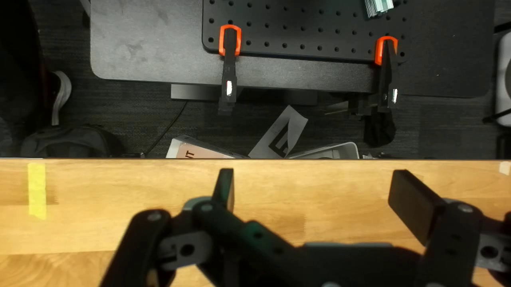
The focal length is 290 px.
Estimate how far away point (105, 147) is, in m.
1.015
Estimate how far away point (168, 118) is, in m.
1.234
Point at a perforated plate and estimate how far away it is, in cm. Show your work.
Pixel: (298, 29)
Edges: (202, 31), (408, 31)
Size in pixels = 408 - 202 = 206 px
True size ≈ 35.6 cm
Depth = focal length × true size / size in pixels = 290 × 35.6 / 206 = 50.1 cm
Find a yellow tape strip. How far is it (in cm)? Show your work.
Pixel: (36, 168)
Edges: (36, 163), (37, 217)
Size in pixels = √((37 - 36)² + (217 - 163)²) = 54 px
True size ≈ 8.6 cm
Depth = focal length × true size / size in pixels = 290 × 8.6 / 54 = 46.2 cm
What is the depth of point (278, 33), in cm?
48.4
